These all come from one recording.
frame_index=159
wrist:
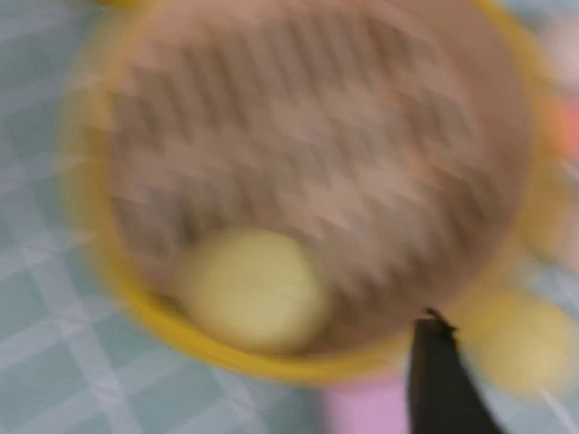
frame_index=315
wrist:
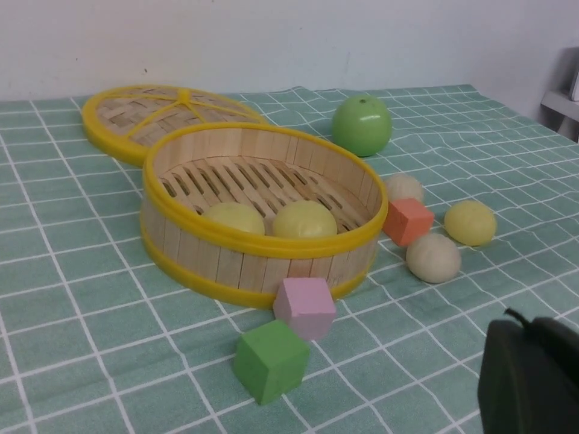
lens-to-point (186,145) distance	53.3 centimetres
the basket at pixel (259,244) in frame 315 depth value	39.2 centimetres
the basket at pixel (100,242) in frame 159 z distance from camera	19.7 centimetres
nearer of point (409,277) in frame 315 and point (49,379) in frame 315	point (49,379) in frame 315
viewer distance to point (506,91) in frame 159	27.6 centimetres
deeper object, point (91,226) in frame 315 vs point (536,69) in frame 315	point (536,69) in frame 315
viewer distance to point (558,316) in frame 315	48.8 centimetres
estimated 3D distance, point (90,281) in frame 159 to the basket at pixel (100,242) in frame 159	5.8 centimetres
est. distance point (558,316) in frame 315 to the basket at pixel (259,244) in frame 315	29.2 centimetres
